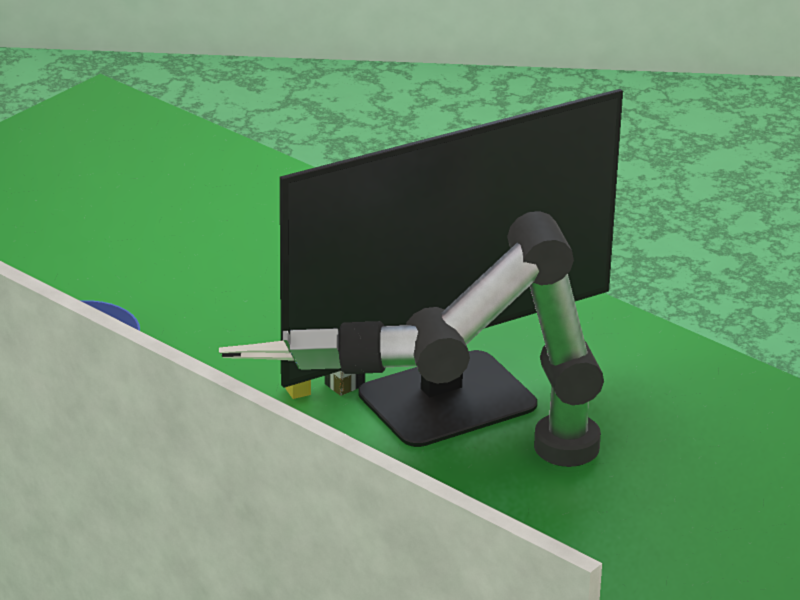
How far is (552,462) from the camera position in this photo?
12.172 ft

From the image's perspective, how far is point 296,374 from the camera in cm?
367.0

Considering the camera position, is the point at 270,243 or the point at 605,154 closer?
the point at 605,154

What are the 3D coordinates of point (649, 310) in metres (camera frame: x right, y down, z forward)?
(0.504, 0.021, 5.417)

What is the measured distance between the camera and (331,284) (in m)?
3.624

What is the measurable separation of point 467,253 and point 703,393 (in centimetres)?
42.5

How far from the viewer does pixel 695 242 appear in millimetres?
5647

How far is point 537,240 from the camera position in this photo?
11.527 feet

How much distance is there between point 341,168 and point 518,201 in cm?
30.7

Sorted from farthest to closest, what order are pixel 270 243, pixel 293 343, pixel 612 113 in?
1. pixel 270 243
2. pixel 612 113
3. pixel 293 343

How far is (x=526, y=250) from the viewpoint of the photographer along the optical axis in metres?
3.516

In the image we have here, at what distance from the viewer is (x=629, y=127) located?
6.070 m

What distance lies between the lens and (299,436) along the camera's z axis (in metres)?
2.906

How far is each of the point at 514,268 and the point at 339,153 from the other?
246.4cm

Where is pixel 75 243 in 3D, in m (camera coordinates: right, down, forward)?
(-0.507, -0.088, 4.193)

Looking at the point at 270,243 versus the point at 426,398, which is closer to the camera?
the point at 426,398

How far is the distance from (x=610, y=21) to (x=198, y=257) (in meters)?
2.303

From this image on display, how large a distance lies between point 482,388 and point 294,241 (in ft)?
1.458

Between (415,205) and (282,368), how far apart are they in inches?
11.30

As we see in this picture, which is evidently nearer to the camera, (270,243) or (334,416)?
(334,416)

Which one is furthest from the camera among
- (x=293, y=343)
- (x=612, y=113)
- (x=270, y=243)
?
(x=270, y=243)

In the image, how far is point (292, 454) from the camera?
2.926m

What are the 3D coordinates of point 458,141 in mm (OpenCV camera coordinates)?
(79, -214, 3615)
